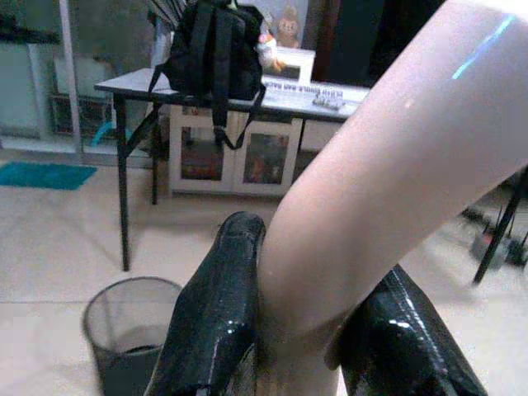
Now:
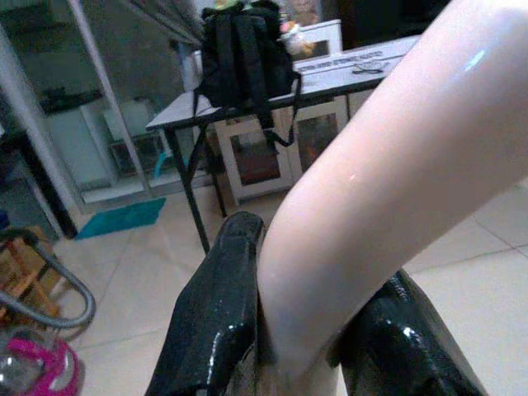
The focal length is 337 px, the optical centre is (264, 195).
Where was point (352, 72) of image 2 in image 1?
[312, 102]
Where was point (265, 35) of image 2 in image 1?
[241, 37]
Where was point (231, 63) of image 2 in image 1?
[201, 52]
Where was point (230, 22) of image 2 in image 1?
[211, 13]
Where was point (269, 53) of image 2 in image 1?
[241, 56]
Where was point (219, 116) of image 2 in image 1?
[175, 100]
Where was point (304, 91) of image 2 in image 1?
[265, 103]
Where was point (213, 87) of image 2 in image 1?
[177, 70]
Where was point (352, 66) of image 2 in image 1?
[314, 96]
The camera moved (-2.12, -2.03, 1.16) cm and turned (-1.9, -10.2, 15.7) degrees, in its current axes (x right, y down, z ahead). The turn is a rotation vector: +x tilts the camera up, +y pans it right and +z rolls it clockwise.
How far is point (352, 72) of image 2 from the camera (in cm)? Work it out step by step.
Same point in image 1: (312, 102)
Lens distortion: small
Corrected for the turn = (312, 102) rotated by (1.9, 10.2, -15.7) degrees = (345, 68)
Shift in x = 345 − 352 = -7 px, too small to triangulate
Estimated depth ≈ 109.4 cm
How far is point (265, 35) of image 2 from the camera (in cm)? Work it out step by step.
Same point in image 1: (241, 37)
Lens distortion: small
Corrected for the turn = (241, 37) rotated by (1.9, 10.2, -15.7) degrees = (257, 29)
Shift in x = 257 − 265 = -8 px, too small to triangulate
Estimated depth ≈ 87.6 cm
